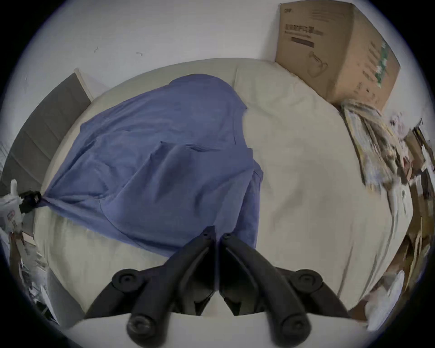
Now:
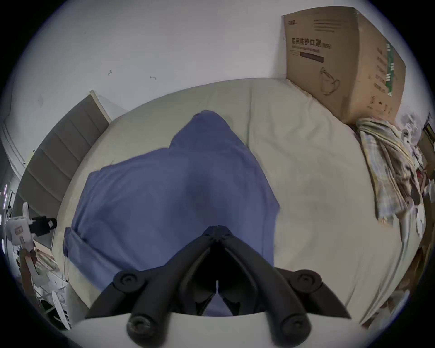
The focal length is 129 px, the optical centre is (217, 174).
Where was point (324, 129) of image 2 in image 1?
[307, 102]
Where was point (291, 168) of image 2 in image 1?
[273, 127]
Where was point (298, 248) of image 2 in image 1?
[284, 203]
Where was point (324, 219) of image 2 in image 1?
[310, 177]
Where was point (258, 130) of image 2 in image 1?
[241, 96]
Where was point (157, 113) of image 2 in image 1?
[140, 86]
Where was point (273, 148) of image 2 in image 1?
[254, 110]
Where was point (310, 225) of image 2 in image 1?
[296, 181]
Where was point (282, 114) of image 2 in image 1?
[265, 86]
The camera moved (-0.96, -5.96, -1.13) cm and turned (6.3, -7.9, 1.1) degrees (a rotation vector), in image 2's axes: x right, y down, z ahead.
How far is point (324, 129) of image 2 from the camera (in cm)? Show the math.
In image 1: (307, 102)
Lens distortion: too large to triangulate
Estimated depth ≈ 29.4 cm
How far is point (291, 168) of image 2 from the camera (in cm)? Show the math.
In image 1: (273, 127)
Lens distortion: too large to triangulate
Estimated depth ≈ 24.1 cm
